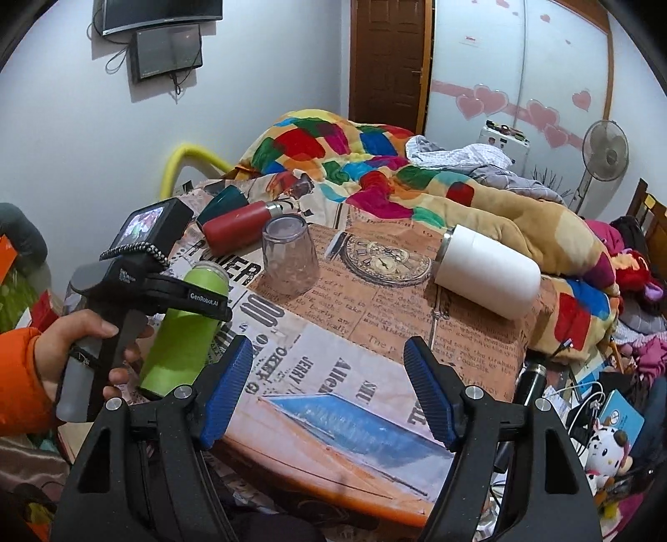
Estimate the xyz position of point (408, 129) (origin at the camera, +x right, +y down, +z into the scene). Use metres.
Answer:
(0.873, -1.548, 2.316)

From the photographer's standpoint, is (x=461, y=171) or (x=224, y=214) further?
(x=461, y=171)

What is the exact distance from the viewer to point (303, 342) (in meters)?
0.286

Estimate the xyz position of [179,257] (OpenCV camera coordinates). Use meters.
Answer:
(-0.259, -0.032, 0.403)

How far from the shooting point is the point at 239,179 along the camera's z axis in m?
0.888

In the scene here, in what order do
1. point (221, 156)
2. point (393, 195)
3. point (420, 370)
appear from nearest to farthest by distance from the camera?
point (420, 370) < point (393, 195) < point (221, 156)

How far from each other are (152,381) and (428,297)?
0.321m

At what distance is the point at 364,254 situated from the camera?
38.1 centimetres

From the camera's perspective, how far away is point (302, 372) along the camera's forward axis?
10.30 inches

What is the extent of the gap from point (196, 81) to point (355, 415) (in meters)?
1.655

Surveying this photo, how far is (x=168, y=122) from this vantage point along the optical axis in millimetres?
1007

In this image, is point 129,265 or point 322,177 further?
point 322,177

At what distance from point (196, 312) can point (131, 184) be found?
1274 mm

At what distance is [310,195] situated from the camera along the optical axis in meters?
0.598

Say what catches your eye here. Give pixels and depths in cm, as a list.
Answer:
- green cup (183, 334): 20.9 cm
- red bottle (235, 227): 37.3 cm
- colourful quilt (375, 167): 79.4 cm
- dark teal cup (220, 204): 39.9 cm
- white cup (487, 271): 25.7 cm
- newspaper-print table (375, 324): 29.9 cm

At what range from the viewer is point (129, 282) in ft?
0.465

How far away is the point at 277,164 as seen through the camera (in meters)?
0.726

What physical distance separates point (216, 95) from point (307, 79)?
3.490ft
